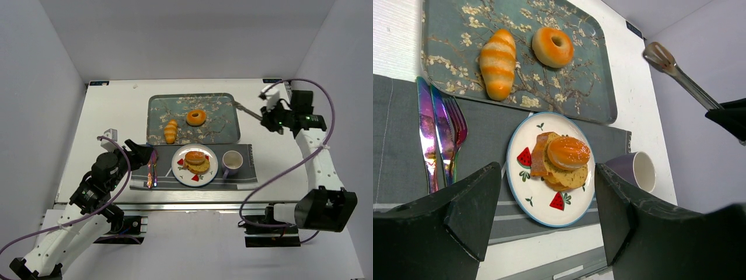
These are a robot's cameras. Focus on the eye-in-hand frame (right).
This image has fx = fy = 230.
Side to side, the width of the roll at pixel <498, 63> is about 6 cm.
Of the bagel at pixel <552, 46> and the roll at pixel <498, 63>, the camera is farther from the bagel.
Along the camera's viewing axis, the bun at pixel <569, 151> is 37 cm out.
